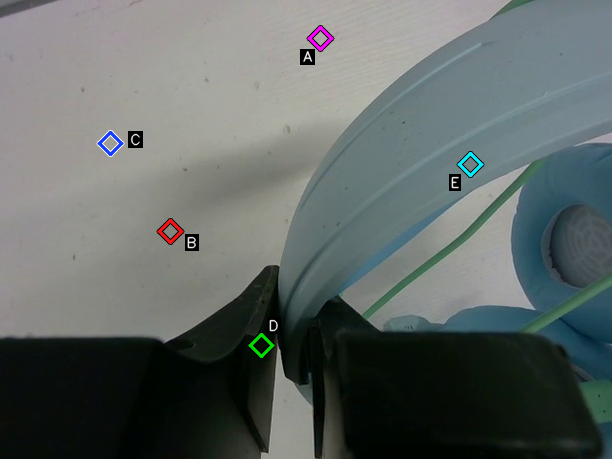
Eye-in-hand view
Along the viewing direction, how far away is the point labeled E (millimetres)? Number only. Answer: 71
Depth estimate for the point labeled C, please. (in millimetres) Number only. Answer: 326
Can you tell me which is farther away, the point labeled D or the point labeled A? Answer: point labeled A
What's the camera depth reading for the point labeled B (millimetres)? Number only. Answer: 338
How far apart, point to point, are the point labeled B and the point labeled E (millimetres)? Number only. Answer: 308
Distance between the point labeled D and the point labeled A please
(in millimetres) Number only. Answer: 311
